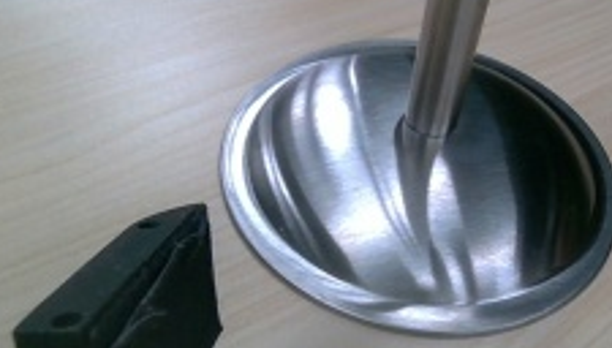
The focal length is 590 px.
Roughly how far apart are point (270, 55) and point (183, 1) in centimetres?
5.7

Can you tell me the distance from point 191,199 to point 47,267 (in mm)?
48

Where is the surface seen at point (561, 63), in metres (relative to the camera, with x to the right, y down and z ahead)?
(0.121, -0.052, 0.268)

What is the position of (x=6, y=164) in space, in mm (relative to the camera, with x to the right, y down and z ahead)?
(-101, -3, 217)

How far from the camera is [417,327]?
17.0 cm

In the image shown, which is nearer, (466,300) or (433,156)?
(466,300)

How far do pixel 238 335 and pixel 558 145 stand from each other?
0.139 m

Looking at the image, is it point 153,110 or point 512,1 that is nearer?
point 153,110

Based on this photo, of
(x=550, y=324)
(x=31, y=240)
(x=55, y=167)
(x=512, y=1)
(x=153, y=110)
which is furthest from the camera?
(x=512, y=1)

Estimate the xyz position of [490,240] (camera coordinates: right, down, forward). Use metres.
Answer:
(0.062, 0.022, 0.190)

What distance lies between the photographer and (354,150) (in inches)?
8.48

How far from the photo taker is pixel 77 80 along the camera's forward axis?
0.249 metres

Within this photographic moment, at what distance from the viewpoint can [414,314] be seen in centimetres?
17.3

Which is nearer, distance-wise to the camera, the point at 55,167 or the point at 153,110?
the point at 55,167

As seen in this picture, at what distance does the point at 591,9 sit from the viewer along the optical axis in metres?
0.303

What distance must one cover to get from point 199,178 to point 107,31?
99mm

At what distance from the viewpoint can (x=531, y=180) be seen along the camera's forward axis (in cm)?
20.7

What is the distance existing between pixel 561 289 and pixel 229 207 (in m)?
0.112

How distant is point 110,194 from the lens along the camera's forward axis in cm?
20.8

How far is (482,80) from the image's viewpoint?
0.799 feet

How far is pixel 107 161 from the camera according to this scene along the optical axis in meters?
0.219

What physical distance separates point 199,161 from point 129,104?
4.2 cm

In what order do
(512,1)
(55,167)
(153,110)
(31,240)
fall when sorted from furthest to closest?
(512,1) > (153,110) > (55,167) > (31,240)
